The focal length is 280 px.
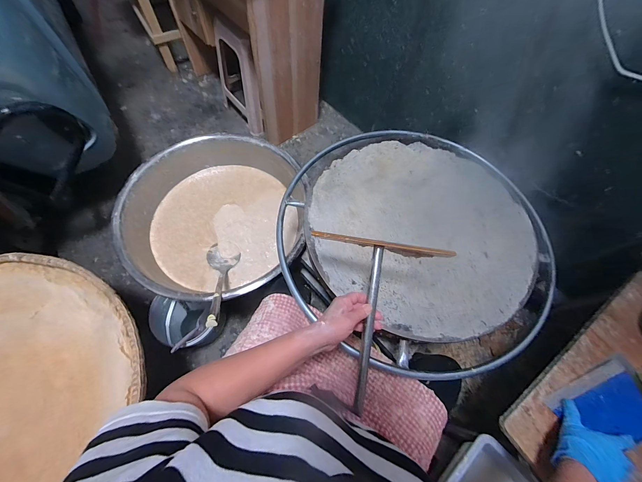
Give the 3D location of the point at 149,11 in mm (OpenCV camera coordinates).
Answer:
(-877, -1171, 1414)

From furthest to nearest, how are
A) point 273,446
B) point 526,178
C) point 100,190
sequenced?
point 100,190, point 526,178, point 273,446

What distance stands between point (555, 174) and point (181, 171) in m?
1.369

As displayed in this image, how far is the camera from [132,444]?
235 millimetres

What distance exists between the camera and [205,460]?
8.43 inches

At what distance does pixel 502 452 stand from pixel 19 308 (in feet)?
4.087

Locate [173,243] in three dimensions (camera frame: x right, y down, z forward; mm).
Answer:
(-504, 8, 944)

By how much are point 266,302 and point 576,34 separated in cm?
108.1

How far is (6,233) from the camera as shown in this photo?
1011mm

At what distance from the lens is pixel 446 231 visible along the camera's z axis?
0.701 m

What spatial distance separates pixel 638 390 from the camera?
0.548 meters

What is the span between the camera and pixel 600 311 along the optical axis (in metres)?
0.644

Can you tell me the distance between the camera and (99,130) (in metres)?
1.030

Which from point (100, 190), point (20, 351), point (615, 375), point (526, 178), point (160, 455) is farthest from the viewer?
point (100, 190)

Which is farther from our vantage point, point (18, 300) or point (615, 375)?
point (18, 300)

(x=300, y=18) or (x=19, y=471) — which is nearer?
(x=19, y=471)

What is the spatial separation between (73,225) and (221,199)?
760 mm

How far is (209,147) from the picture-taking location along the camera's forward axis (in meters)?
1.065

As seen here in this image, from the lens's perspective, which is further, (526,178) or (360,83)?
(360,83)

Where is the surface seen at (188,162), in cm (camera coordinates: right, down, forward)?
(-49.7, -29.2, 103.4)

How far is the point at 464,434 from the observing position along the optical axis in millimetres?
850

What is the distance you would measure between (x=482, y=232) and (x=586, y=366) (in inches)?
13.49

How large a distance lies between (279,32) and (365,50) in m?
0.422
